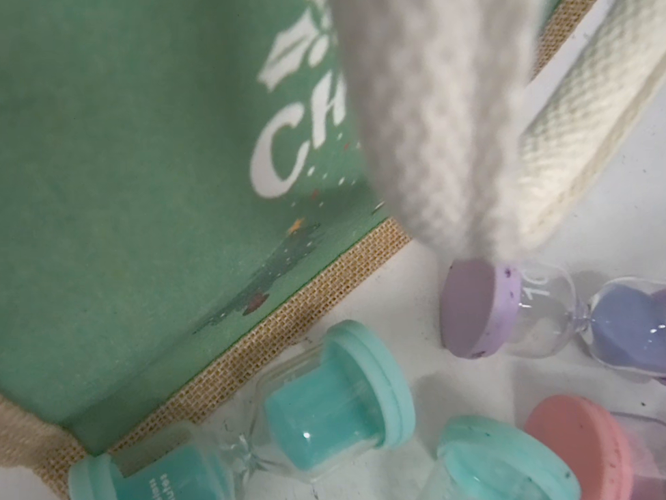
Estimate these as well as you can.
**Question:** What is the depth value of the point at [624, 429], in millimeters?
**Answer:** 175 mm.

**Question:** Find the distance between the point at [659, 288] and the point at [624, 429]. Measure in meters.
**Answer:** 0.067 m.

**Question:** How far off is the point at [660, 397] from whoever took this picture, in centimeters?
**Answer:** 22.5 cm.

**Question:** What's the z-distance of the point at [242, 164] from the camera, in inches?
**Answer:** 2.6 in.

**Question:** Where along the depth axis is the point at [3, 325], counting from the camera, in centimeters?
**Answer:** 5.6 cm.

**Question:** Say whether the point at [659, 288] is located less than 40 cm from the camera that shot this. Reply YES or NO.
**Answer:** YES.

